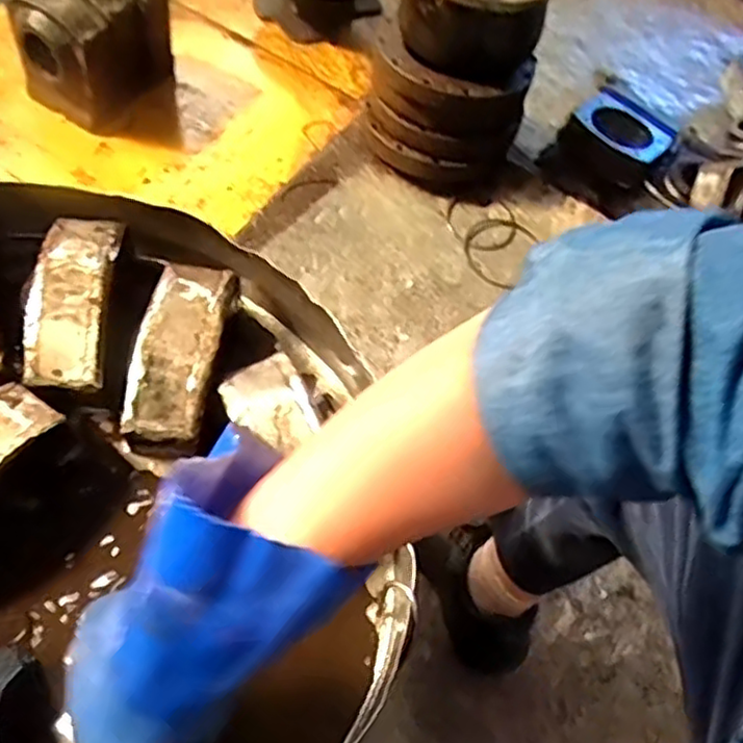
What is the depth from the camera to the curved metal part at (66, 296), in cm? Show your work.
Edges: (81, 220), (56, 388)
Actual size parallel to the image plane ~ 13.7 cm
Size in the image = sqrt((81 - 56)**2 + (388 - 220)**2) = 170 px
Focal length ~ 710 px
Depth = focal length * actual size / size in the image = 710 * 13.7 / 170 = 57.2 cm
